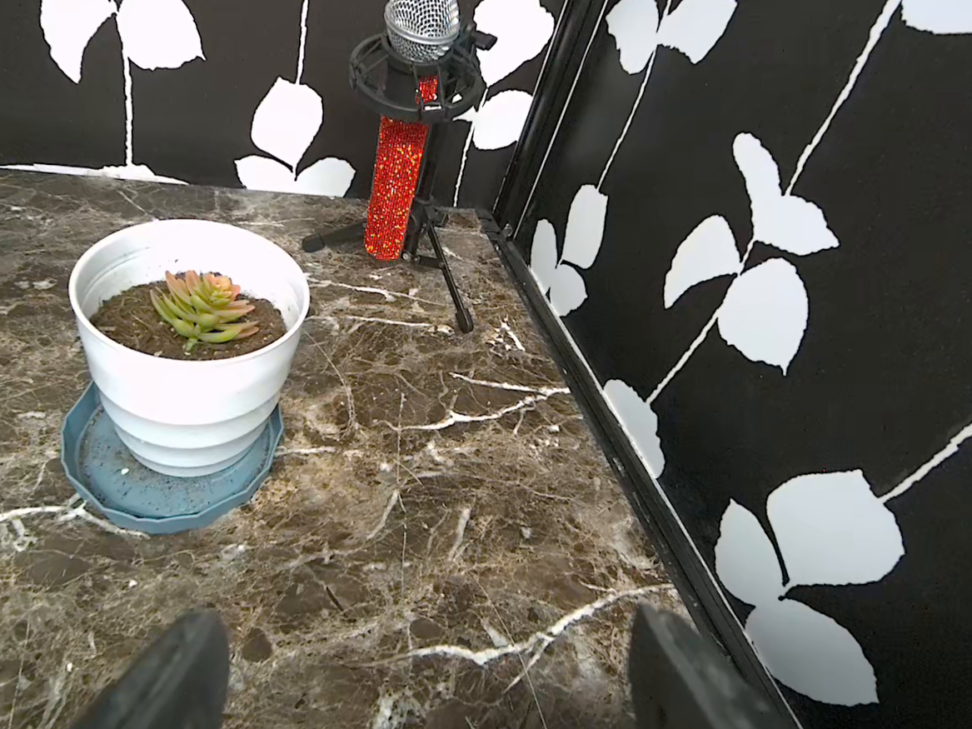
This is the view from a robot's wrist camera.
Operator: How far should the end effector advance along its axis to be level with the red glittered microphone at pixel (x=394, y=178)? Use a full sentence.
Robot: In the pointing direction, the distance still to close between the jaws and the red glittered microphone at pixel (x=394, y=178) is 41 cm.
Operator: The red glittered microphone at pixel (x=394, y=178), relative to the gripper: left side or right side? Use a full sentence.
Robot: To center on the red glittered microphone at pixel (x=394, y=178), the arm must translate left.
